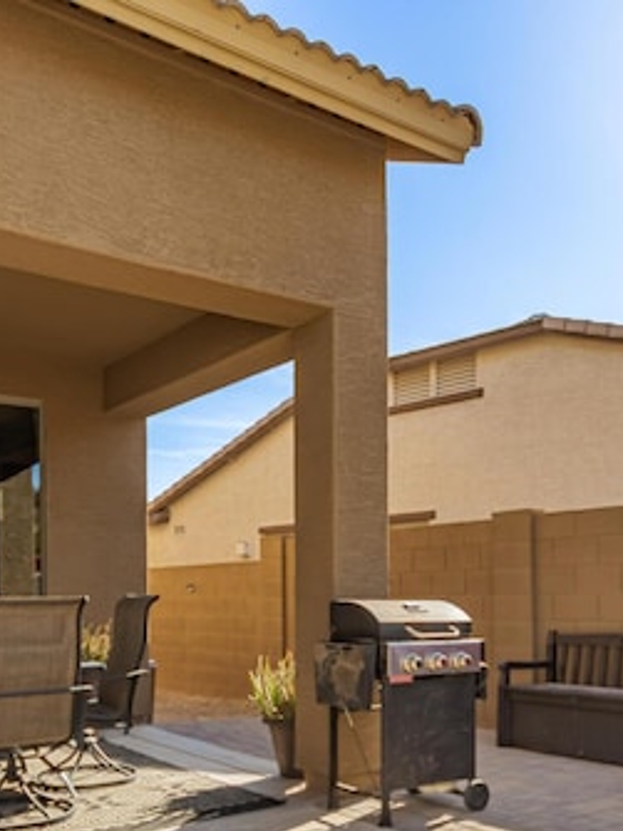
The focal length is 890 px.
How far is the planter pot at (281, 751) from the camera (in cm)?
519.5
